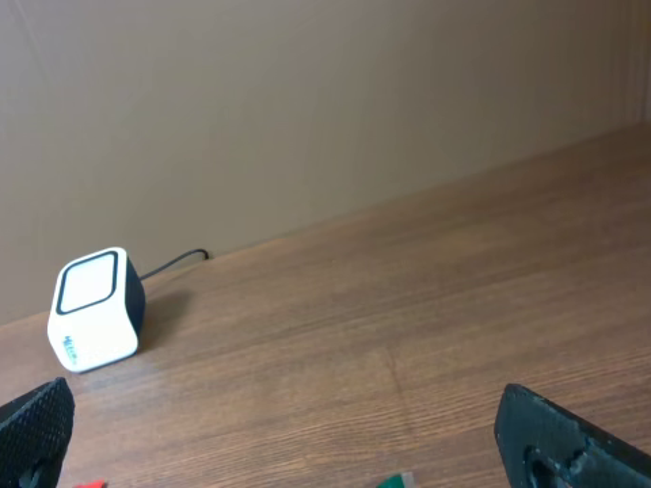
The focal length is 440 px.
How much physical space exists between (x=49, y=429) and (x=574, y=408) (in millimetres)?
299

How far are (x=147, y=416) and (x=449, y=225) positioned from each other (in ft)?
1.243

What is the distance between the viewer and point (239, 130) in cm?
56.0

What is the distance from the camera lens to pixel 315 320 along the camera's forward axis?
0.434 metres

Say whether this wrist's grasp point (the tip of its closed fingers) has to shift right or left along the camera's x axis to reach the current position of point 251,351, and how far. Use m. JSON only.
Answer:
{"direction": "left", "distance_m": 0.062}

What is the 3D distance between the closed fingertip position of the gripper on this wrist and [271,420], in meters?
0.264

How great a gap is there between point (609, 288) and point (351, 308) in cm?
21.3

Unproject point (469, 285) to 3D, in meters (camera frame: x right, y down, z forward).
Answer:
(0.132, 0.038, 0.421)

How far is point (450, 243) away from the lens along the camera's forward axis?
0.493 m

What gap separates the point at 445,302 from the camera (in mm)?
407

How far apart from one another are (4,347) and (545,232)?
686 mm

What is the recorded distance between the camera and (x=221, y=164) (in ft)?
1.888

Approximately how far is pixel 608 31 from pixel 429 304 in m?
0.441

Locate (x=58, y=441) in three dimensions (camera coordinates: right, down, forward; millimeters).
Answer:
(-55, 41, 85)

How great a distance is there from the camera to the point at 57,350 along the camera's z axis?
44.4 centimetres

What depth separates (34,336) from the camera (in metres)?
0.566

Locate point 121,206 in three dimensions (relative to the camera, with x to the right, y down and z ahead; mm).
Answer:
(-280, -51, 580)

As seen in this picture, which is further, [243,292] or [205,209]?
[205,209]

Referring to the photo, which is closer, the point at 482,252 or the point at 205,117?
the point at 482,252

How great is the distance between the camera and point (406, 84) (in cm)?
56.7

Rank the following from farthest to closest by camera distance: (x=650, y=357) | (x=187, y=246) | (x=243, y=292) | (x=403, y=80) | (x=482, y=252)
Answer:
(x=187, y=246) > (x=403, y=80) > (x=243, y=292) > (x=482, y=252) > (x=650, y=357)

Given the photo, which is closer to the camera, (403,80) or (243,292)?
(243,292)

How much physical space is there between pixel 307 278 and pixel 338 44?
28.5cm

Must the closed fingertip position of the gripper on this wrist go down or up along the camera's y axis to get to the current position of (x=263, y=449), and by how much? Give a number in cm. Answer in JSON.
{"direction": "down", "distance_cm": 11.3}

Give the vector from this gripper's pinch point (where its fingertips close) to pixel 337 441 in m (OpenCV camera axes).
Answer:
(0.017, 0.102, 0.211)

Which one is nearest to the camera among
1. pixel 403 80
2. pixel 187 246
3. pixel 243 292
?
pixel 243 292

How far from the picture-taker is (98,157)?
0.547 m
